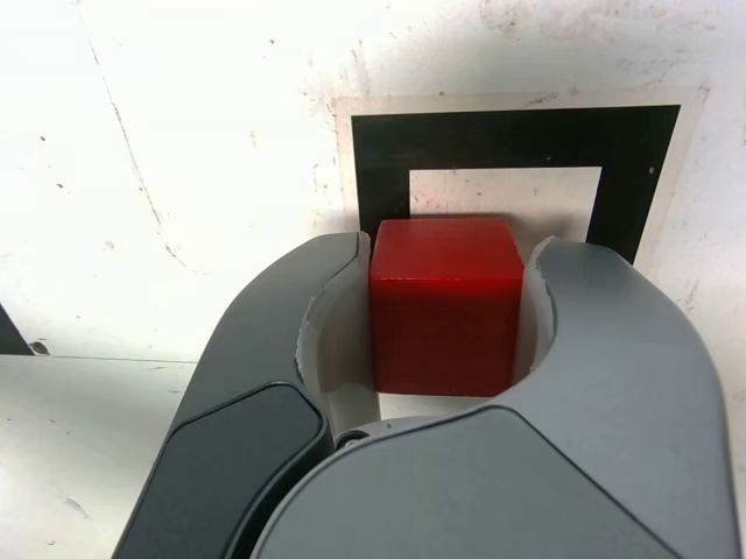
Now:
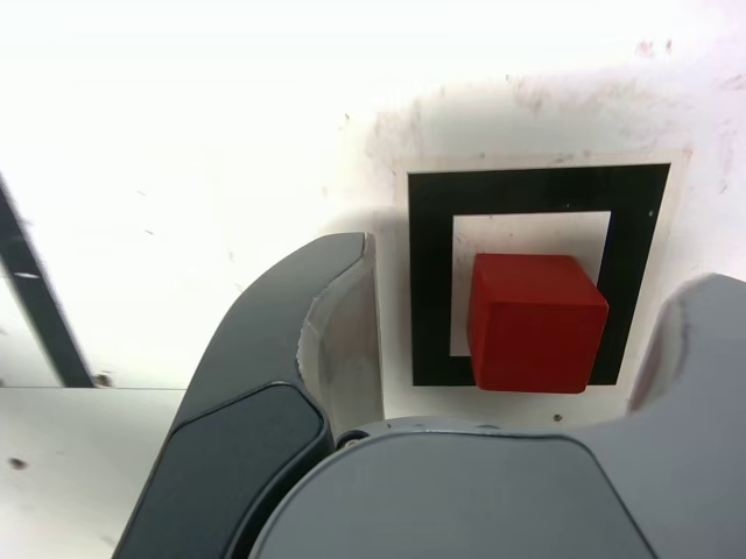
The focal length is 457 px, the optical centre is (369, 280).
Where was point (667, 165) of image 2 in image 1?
[676, 108]
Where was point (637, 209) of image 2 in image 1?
[634, 164]
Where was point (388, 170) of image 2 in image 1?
[328, 112]
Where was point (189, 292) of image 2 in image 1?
[115, 255]
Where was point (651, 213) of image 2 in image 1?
[651, 170]
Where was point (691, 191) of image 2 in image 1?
[705, 142]
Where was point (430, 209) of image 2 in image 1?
[381, 161]
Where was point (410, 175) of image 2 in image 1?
[355, 118]
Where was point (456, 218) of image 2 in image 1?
[412, 173]
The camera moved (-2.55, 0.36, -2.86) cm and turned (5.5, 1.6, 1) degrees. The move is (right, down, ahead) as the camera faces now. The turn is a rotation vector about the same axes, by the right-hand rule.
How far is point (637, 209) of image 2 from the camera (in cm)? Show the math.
In image 1: (634, 164)
Lens distortion: small
Corrected for the turn = (634, 164) rotated by (-5.5, -1.6, -1) degrees = (611, 207)
Disparity in x = 611 − 637 = -26 px
Pixels from centre = 611 − 369 = 242 px
Depth = (focal length × move right − pixels from centre × move ahead) ÷ disparity = (457 × (-2.55) − 242 × (-2.86)) ÷ (-26) = (-1165.35 − (-692.12)) ÷ (-26) = -473.23 ÷ (-26) = 18.2 cm
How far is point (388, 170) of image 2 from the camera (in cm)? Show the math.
In image 1: (328, 112)
Lens distortion: small
Corrected for the turn = (328, 112) rotated by (-5.5, -1.6, -1) degrees = (314, 161)
Disparity in x = 314 − 388 = -74 px
Pixels from centre = 314 − 369 = -55 px
Depth = (focal length × move right − pixels from centre × move ahead) ÷ disparity = (457 × (-2.55) − (-55) × (-2.86)) ÷ (-74) = (-1165.35 − 157.3) ÷ (-74) = -1322.65 ÷ (-74) = 17.9 cm
